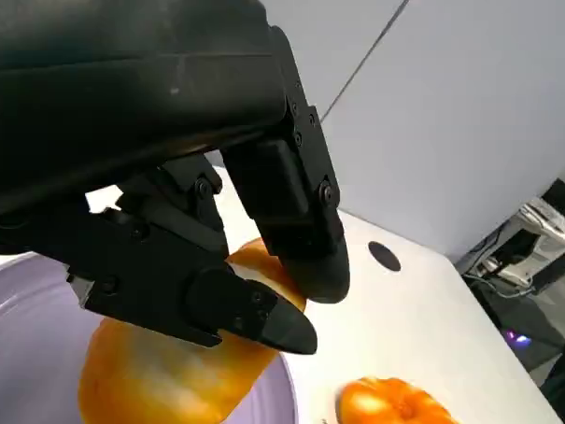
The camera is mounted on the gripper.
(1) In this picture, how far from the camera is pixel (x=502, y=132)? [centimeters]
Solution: roughly 44.7 centimeters
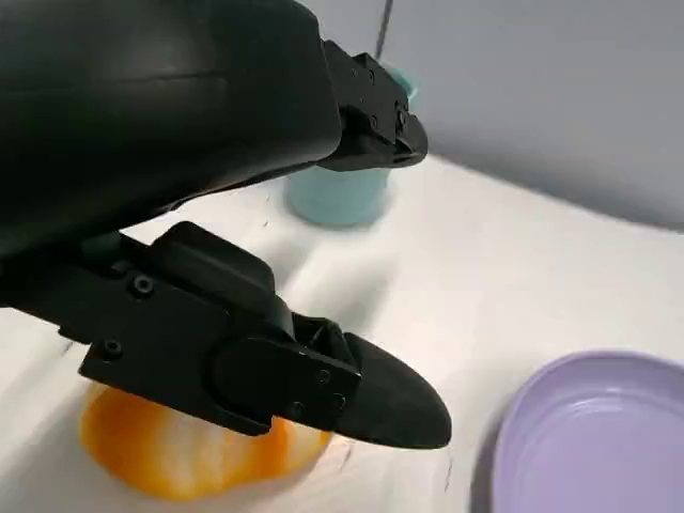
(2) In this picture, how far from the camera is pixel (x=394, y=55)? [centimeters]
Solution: roughly 35.6 centimeters
